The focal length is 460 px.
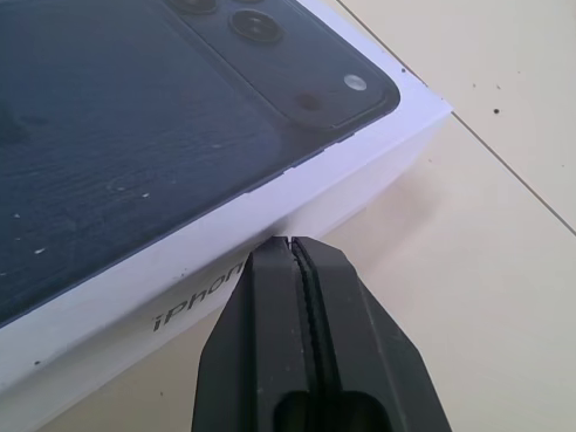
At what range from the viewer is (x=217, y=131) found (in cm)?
10.4

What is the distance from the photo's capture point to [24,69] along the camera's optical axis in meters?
0.10

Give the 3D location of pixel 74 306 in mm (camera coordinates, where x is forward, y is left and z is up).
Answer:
(73, 35, -15)

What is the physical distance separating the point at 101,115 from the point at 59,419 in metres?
0.07

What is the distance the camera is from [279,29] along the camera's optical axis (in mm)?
137

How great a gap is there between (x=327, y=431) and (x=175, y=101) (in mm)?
77

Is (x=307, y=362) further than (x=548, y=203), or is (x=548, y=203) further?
(x=548, y=203)

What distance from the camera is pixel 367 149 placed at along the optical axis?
0.384 feet

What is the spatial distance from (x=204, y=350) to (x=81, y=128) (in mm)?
55

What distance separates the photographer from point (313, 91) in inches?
4.89

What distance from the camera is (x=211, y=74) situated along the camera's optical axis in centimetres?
11.5

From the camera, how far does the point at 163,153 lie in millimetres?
96

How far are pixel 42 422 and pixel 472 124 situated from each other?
22.9 centimetres

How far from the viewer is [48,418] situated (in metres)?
0.09

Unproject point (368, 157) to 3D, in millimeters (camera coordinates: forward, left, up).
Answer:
(115, -19, 14)

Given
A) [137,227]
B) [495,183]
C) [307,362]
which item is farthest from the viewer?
[495,183]

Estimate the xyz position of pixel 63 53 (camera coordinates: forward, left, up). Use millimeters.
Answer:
(103, 52, 38)

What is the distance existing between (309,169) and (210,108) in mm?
27

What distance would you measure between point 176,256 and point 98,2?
77 mm

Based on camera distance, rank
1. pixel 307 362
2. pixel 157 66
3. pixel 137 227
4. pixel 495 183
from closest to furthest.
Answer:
pixel 307 362
pixel 137 227
pixel 157 66
pixel 495 183

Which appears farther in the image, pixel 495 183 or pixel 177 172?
pixel 495 183

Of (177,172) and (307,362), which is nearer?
(307,362)

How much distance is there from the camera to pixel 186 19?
125 millimetres
